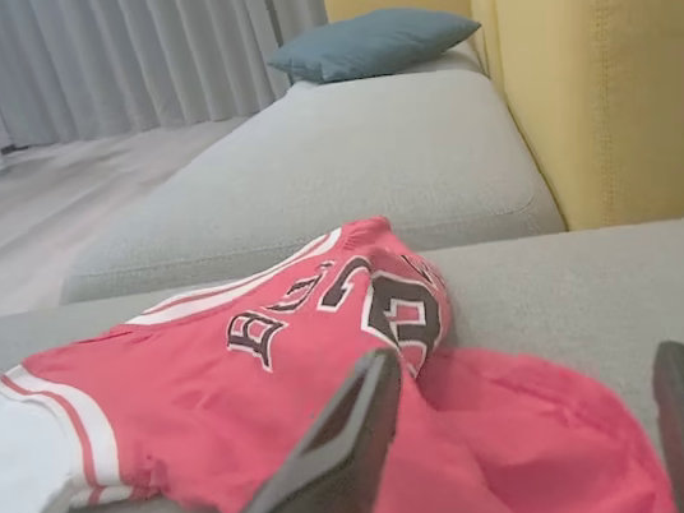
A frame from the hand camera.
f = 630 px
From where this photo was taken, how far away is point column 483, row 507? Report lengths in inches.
The distance between the lens and point column 483, row 507 is 6.9 inches.
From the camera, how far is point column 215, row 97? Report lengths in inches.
The camera is separated from point column 215, row 97 by 156.7 inches.
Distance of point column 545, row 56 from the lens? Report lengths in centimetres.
The depth of point column 545, row 56 is 73.9 centimetres.
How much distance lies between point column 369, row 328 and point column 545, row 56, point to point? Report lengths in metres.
The segment joining point column 369, row 328 and point column 545, row 56 has a length of 0.606 metres.
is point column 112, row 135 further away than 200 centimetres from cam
Yes
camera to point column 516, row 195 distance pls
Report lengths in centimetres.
From the lens, point column 516, row 195 is about 68.9 centimetres away.
